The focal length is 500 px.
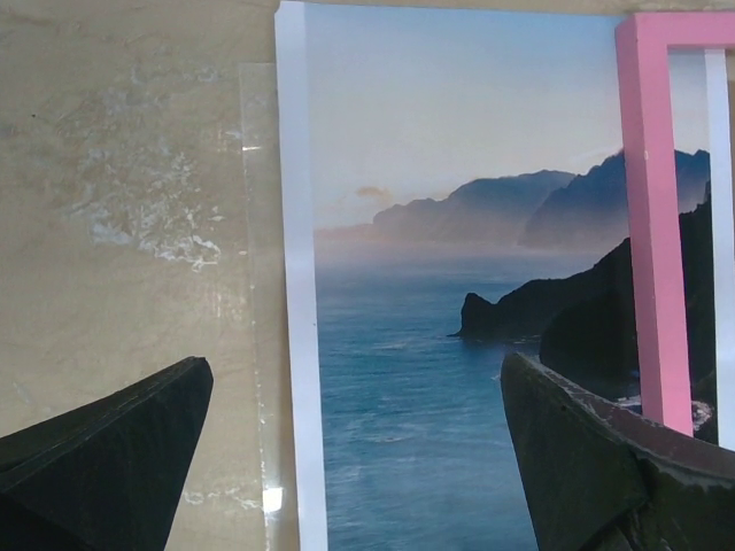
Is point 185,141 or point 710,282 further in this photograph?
point 710,282

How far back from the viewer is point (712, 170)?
322mm

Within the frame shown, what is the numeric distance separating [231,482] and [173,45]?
0.256 m

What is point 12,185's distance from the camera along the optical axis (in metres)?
0.277

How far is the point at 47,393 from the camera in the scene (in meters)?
0.278

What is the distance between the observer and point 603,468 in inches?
3.22

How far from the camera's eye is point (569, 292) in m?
0.311

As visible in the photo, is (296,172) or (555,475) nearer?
(555,475)

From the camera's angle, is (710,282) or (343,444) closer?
(343,444)

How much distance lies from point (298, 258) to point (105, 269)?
10.8 cm

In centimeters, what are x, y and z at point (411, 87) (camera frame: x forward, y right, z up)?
(29.9, 2.7, 11.4)

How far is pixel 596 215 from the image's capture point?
0.313m

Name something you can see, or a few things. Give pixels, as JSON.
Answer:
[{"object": "clear sheet", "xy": [256, 230]}]

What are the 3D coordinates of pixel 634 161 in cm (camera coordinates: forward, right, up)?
(30.7, 16.9, 7.2)

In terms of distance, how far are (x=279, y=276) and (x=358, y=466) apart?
0.407 ft

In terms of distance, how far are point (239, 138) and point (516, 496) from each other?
0.278 metres

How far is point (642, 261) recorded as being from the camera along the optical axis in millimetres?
306

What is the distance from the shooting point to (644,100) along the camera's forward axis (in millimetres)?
296
